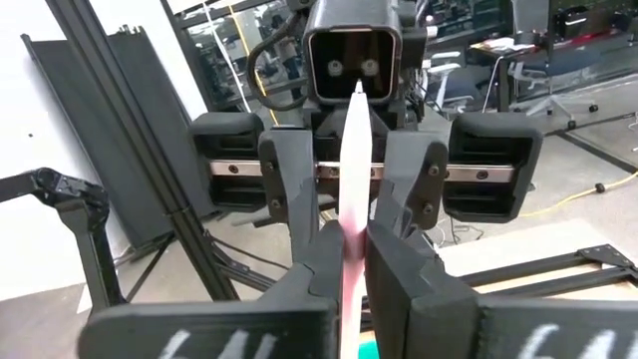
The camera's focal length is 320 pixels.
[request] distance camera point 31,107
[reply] Approx. 93.8 in
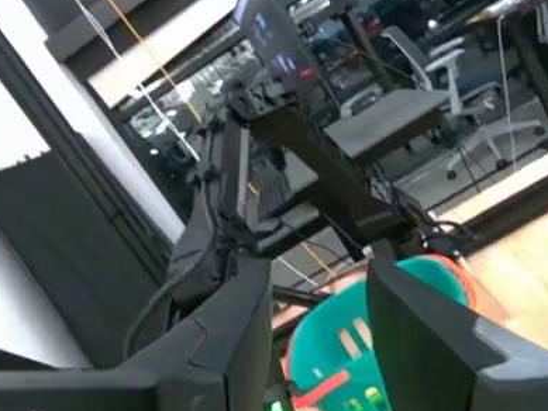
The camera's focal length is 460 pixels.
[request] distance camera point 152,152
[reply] Approx. 149.1 in
